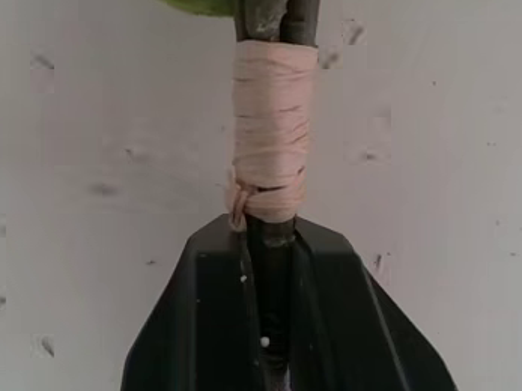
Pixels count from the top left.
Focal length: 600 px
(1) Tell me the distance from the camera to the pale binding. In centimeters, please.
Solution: about 8.2 centimeters
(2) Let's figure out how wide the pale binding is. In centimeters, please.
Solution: about 1.0 centimeters
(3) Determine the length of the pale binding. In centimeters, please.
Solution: about 2.5 centimeters
